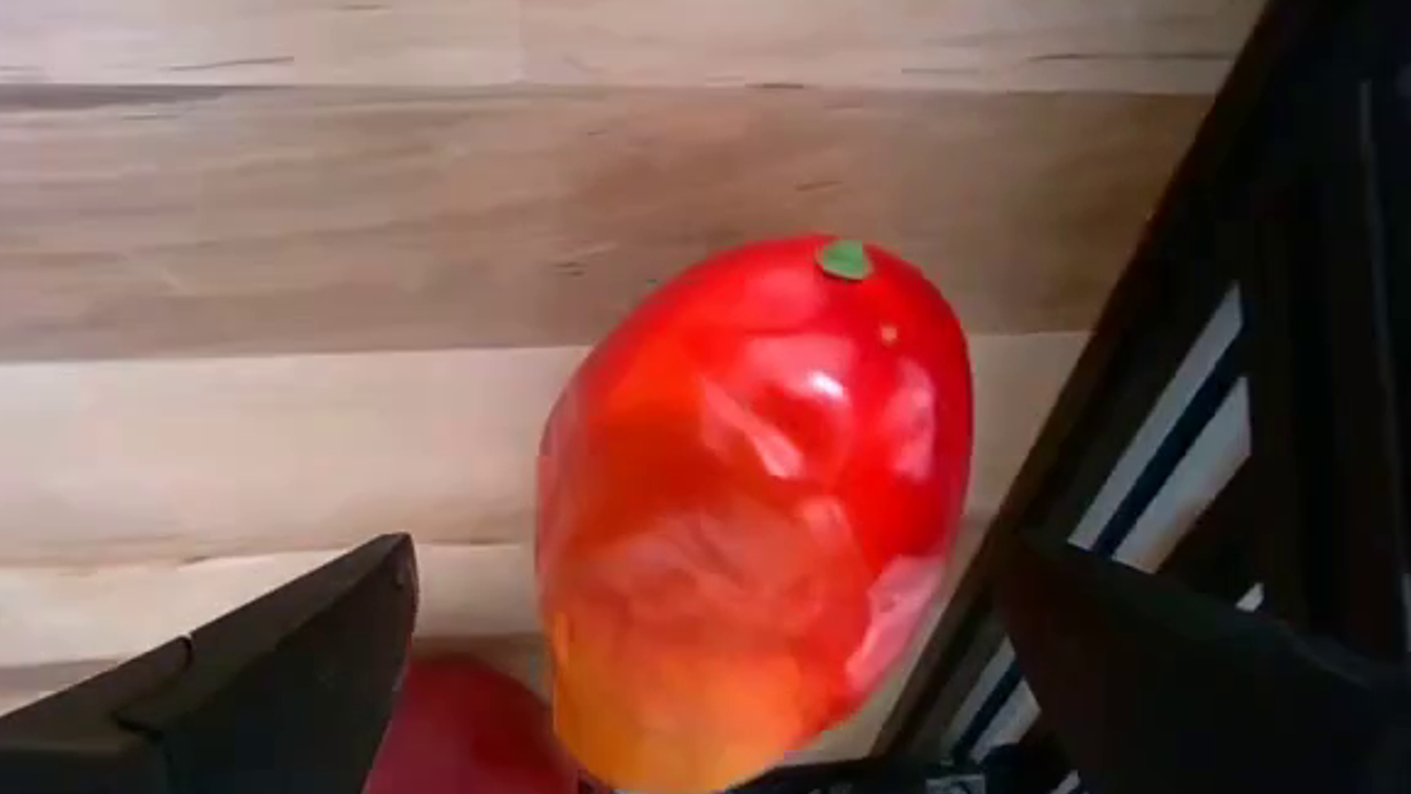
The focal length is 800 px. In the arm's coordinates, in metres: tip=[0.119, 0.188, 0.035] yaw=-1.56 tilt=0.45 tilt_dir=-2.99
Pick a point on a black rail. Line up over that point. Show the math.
Black rail: pixel (1206, 437)
Going straight down, the gripper lands at: (719, 559)
Offset right in the image: about 0.096 m
Offset up in the image: about -0.014 m, ignoring height (the point only appears above the landing spot because of the viewpoint)
Image right, in the arm's axes = (cos(yaw), sin(yaw)) = (cos(-1.56), sin(-1.56)) = (0.011, -1.000)
Image up, in the arm's axes = (-sin(yaw), cos(yaw)) = (1.000, 0.011)
Move = offset right * image right + offset up * image up = 0.096 * (0.011, -1.000) + (-0.014) * (1.000, 0.011) = (-0.013, -0.096) m
Target = tip + move = (0.119, 0.188) + (-0.013, -0.096) = (0.106, 0.092) m
Length of the move = sqrt((-0.013)^2 + (-0.096)^2) = 0.097 m
Lined up before moving (within 0.02 m)? 0.097 >= 0.02, so no
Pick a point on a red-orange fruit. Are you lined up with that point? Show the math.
Red-orange fruit: pixel (750, 498)
Going straight down, the gripper lands at: (719, 559)
Offset right in the image: about 0.002 m
Offset up in the image: about 0.013 m
Image right, in the arm's axes = (cos(yaw), sin(yaw)) = (cos(-1.56), sin(-1.56)) = (0.011, -1.000)
Image up, in the arm's axes = (-sin(yaw), cos(yaw)) = (1.000, 0.011)
Move = offset right * image right + offset up * image up = 0.002 * (0.011, -1.000) + 0.013 * (1.000, 0.011) = (0.013, -0.002) m
Target = tip + move = (0.119, 0.188) + (0.013, -0.002) = (0.132, 0.186) m
Length of the move = sqrt(0.013^2 + (-0.002)^2) = 0.013 m
Lined up (within 0.02 m)? 0.013 < 0.02, so yes
